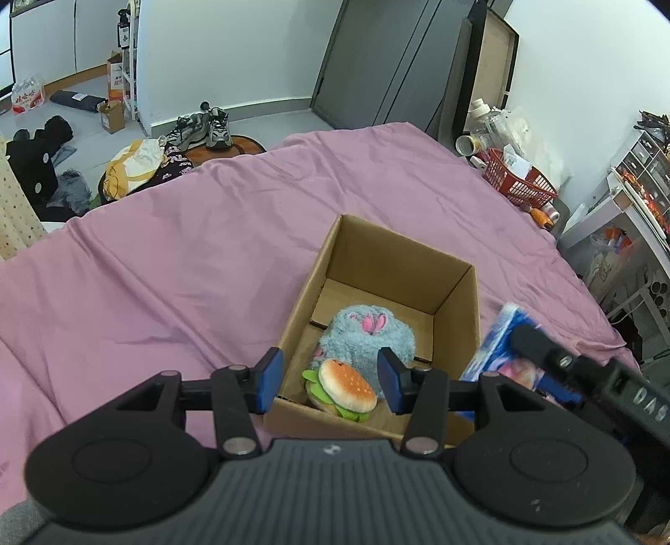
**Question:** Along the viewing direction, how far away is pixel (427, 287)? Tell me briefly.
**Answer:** 33.2 cm, roughly.

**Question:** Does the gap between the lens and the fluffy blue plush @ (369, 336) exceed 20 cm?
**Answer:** yes

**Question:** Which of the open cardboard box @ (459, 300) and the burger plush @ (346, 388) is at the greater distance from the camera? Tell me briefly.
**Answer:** The open cardboard box is further.

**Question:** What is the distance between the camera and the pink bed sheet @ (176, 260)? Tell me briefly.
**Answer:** It's 31.9 cm away.

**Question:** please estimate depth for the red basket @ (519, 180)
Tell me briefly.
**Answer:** About 57.5 cm.

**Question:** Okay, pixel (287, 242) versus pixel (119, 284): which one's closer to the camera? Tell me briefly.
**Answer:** pixel (119, 284)

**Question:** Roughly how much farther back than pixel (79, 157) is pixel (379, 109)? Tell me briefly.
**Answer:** Just about 36.6 cm.

